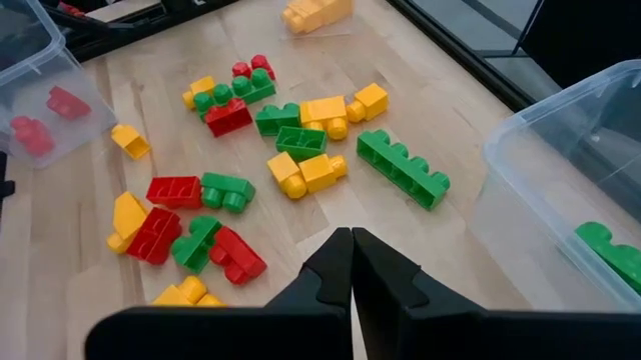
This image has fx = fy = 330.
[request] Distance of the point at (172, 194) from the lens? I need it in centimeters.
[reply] 40.8 centimeters
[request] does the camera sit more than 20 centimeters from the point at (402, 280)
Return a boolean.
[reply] False
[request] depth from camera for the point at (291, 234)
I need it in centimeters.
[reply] 39.6 centimeters
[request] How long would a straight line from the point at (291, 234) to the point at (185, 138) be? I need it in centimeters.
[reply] 24.3 centimeters
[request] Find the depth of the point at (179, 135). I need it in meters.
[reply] 0.506 meters
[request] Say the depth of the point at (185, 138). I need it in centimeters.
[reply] 50.1 centimeters
